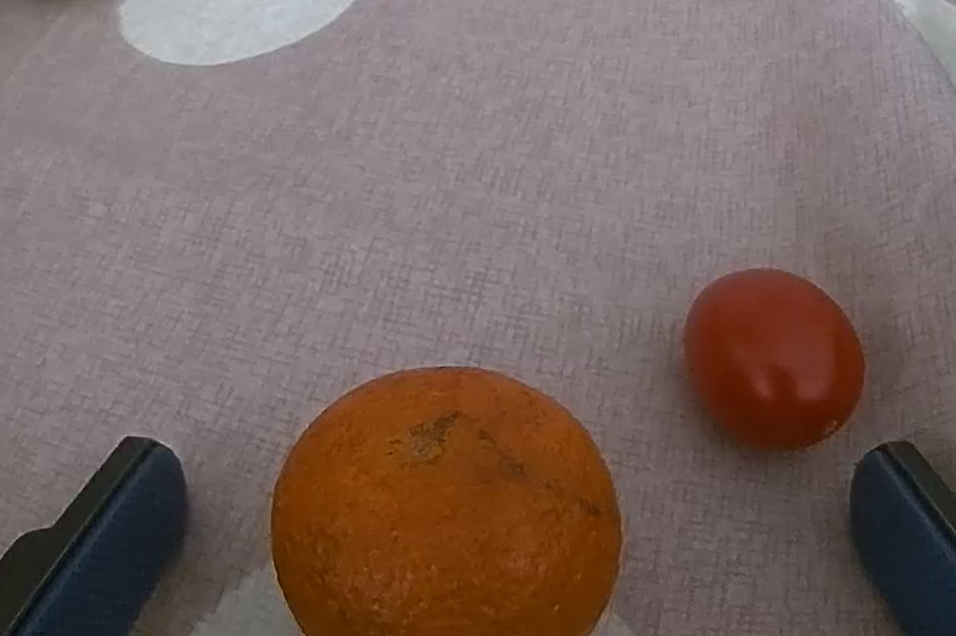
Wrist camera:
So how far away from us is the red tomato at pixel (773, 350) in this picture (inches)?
Roughly 4.3in.
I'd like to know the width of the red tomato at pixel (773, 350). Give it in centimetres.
Roughly 2.4cm.
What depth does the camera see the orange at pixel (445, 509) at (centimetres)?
Roughly 7.6cm.
